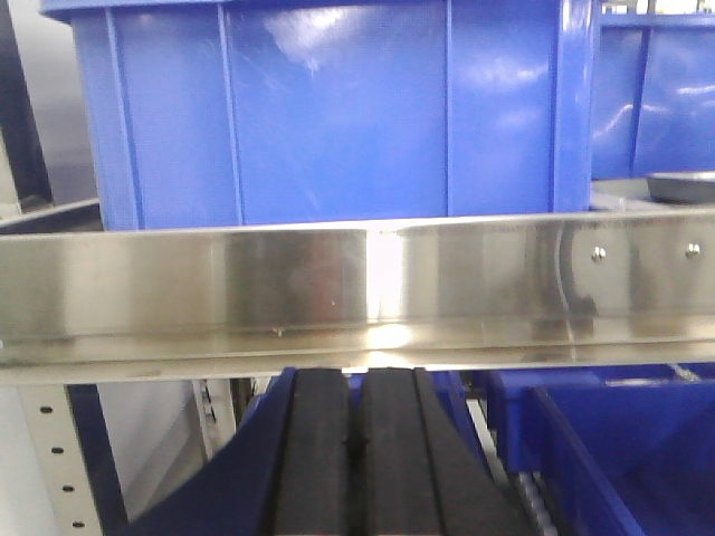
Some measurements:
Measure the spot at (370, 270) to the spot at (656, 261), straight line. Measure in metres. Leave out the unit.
0.179
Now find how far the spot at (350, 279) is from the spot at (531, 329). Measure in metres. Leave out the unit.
0.119
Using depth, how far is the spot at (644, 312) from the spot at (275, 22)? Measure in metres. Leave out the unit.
0.297
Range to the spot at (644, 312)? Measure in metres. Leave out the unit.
0.356
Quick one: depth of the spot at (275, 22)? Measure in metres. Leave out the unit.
0.344
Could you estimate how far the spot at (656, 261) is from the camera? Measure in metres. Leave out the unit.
0.348
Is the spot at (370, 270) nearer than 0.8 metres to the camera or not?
Yes
